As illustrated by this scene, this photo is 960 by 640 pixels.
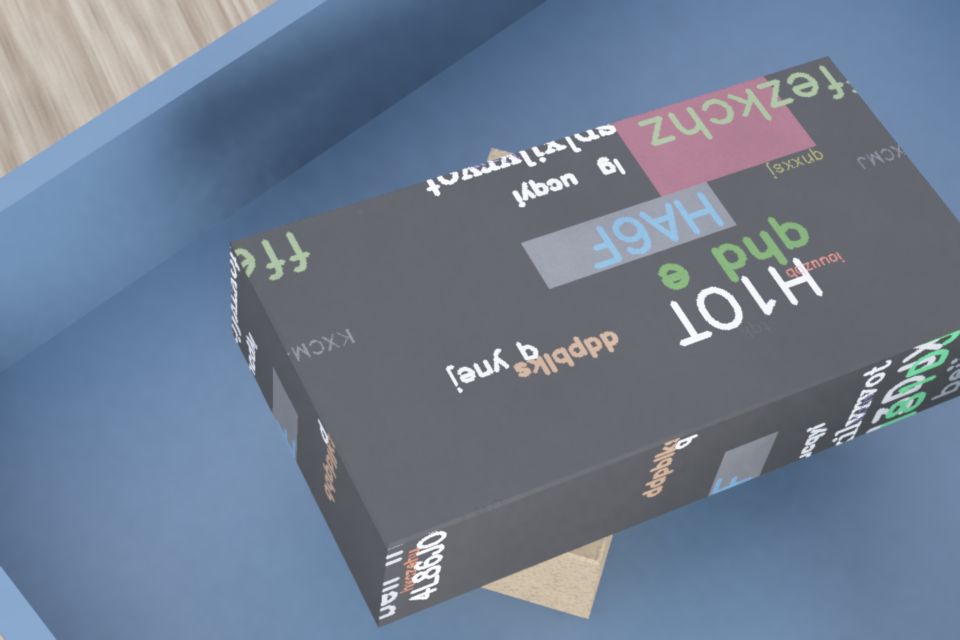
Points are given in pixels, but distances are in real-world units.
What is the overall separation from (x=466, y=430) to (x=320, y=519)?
11.5 centimetres

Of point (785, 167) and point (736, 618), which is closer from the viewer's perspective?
point (785, 167)

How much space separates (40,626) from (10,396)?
0.123m

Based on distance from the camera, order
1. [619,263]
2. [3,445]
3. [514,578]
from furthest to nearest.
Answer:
[3,445] > [514,578] > [619,263]

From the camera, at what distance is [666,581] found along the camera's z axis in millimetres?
506

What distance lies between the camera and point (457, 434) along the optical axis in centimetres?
41.1

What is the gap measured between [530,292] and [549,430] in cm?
4.0

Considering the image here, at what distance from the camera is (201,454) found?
523 mm

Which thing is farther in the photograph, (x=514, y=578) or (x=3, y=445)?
(x=3, y=445)

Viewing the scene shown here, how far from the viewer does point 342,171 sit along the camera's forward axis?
0.569 m

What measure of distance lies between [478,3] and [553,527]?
21.1 cm

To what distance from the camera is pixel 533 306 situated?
435mm

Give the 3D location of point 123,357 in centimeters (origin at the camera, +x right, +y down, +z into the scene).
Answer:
(-10.7, 1.1, 53.7)

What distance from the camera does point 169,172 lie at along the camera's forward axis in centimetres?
51.9

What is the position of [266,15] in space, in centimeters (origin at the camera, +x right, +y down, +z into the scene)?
(-6.0, -8.6, 50.8)

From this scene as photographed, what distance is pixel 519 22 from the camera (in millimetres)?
597

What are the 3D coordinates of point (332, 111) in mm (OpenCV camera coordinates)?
(-46, -65, 557)

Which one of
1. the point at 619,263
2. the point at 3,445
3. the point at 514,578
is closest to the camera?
the point at 619,263

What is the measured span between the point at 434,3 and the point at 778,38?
121 millimetres

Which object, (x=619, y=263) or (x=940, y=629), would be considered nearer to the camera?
(x=619, y=263)

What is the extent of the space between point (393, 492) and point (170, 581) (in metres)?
0.129

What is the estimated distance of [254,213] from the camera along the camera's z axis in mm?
561

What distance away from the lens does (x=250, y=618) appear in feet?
1.639
